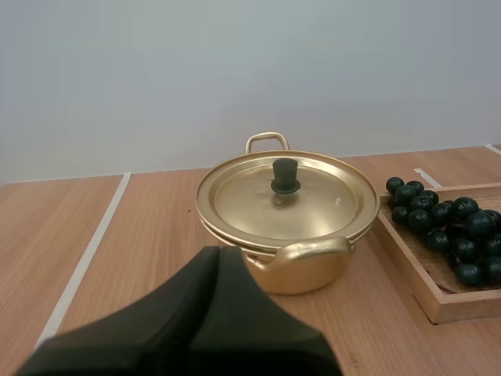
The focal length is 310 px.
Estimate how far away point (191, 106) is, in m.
0.447
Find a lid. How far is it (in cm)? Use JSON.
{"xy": [314, 197], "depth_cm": 27.9}
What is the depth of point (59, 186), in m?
0.465
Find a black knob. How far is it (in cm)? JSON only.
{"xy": [284, 184], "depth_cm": 28.3}
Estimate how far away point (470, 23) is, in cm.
42.5
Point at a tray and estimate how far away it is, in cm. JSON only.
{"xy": [423, 269], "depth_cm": 26.6}
